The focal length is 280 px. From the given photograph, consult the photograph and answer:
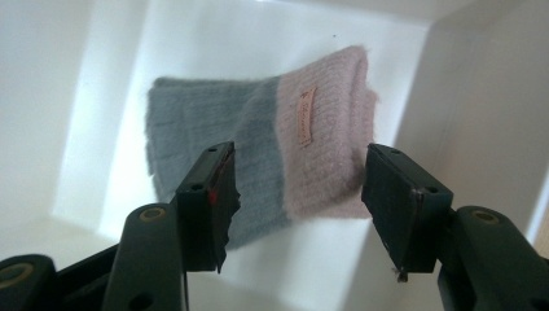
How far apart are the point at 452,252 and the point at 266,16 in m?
0.181

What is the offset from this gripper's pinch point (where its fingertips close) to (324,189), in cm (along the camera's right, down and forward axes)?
(1.3, 0.8, 1.5)

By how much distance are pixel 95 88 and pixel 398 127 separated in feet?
0.742

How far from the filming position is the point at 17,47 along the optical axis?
0.178 m

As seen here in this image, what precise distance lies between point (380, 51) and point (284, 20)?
6.7 centimetres

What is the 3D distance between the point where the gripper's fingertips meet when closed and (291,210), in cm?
4.5

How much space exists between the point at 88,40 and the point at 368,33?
21.0 centimetres

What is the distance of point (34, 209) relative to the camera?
0.211 metres

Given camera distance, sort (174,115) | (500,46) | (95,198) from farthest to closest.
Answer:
(95,198), (174,115), (500,46)

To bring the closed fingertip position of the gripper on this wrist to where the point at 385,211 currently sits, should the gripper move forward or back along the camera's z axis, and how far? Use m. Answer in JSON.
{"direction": "back", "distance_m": 0.022}

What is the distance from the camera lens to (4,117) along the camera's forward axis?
180mm

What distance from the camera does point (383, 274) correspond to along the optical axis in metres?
0.182

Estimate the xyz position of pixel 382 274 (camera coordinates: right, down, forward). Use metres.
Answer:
(0.070, 0.077, 0.182)

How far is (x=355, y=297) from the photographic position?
18.6 cm

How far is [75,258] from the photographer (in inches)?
7.25

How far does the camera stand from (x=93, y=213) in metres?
0.222

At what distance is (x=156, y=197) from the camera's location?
0.210 metres

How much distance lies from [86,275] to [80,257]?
0.520 ft

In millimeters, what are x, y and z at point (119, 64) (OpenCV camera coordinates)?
(-120, -71, 216)

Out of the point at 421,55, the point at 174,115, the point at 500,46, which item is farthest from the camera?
the point at 174,115

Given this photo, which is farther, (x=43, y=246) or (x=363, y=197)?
(x=43, y=246)

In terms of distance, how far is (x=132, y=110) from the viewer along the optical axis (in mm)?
214

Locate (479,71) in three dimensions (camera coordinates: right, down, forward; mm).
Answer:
(118, -48, 160)

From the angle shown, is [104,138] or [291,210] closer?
[291,210]

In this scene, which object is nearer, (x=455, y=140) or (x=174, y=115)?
(x=455, y=140)

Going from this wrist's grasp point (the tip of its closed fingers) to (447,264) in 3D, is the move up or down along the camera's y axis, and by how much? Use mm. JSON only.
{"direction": "down", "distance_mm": 20}

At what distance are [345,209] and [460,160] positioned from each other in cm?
7.6
